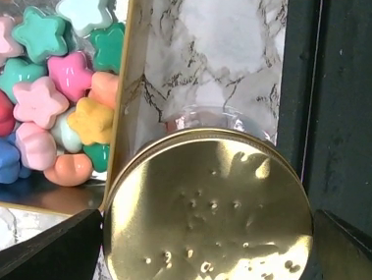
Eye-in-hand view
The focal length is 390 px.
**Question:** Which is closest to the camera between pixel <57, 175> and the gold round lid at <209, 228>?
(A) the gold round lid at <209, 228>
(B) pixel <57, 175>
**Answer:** (A)

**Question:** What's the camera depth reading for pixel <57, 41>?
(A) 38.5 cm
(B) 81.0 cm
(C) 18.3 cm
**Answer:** (C)

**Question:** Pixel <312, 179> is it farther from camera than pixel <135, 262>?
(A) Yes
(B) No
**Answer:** (A)

